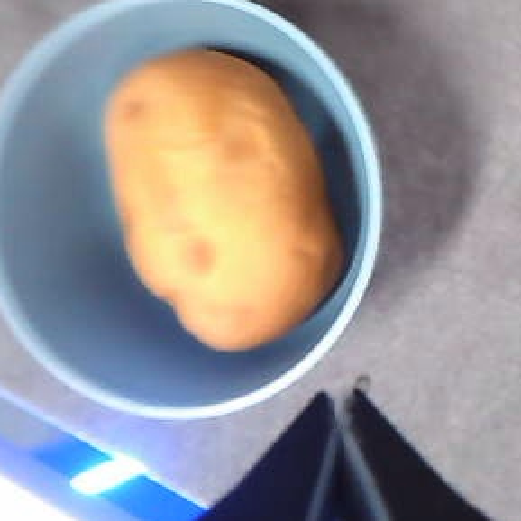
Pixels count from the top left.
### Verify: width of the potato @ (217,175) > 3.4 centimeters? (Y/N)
Y.

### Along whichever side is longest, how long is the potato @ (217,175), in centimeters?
9.1 centimeters.

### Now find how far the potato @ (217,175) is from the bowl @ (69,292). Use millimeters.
70 millimeters.

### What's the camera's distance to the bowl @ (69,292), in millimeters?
262 millimeters.

